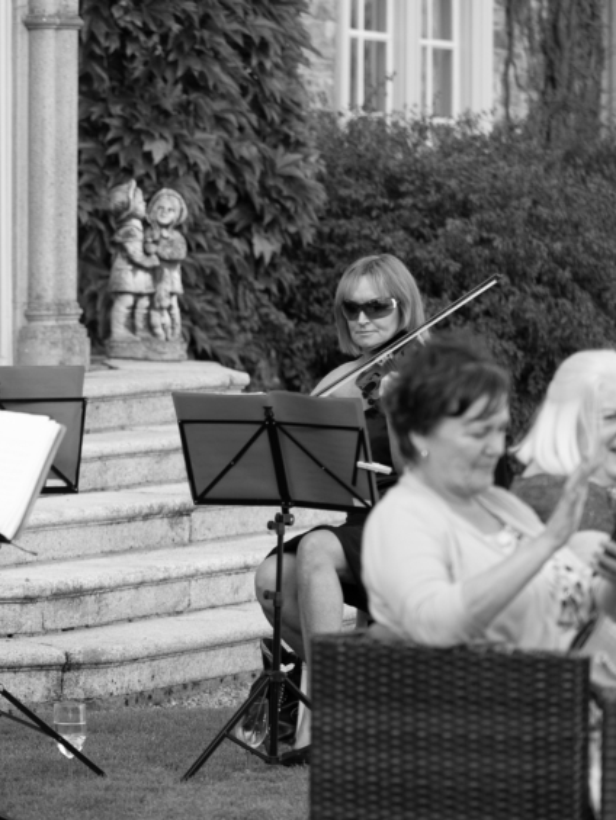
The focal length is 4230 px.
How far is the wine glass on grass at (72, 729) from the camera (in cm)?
1239.8
